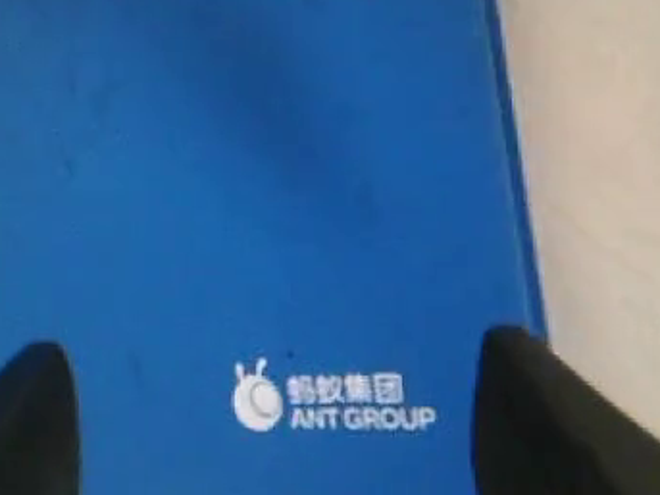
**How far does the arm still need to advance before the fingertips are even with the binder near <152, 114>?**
That'd be 6.3 centimeters.

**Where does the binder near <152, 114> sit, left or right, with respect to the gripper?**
Left, I think.

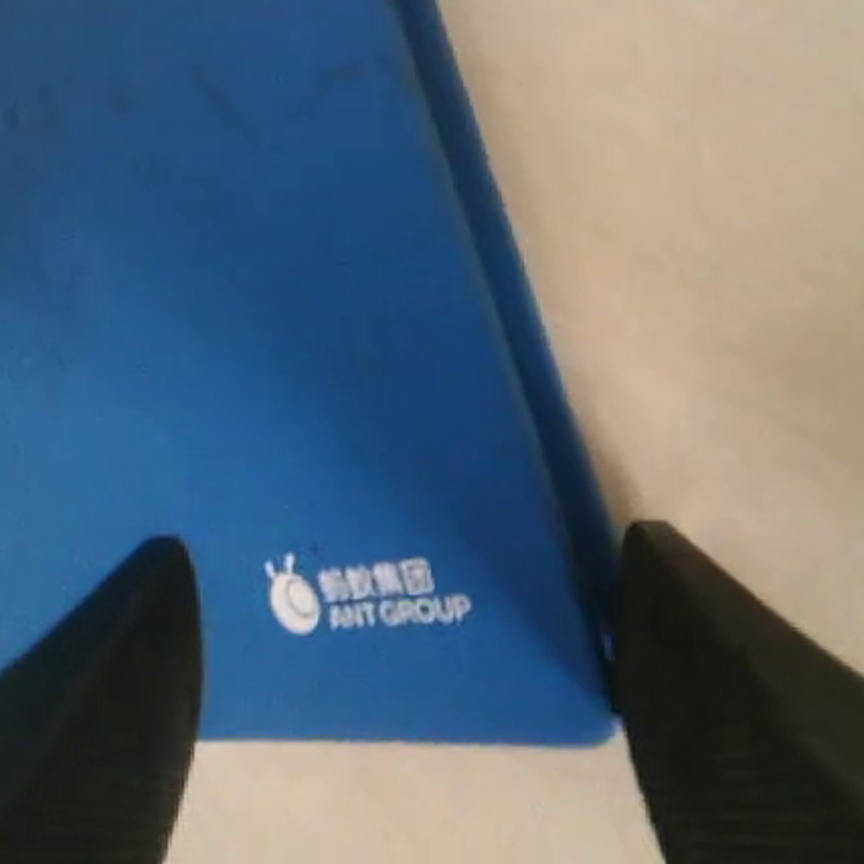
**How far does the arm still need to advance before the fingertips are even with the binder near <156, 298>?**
That'd be 4.1 centimeters.

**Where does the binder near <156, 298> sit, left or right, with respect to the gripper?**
Left, I think.

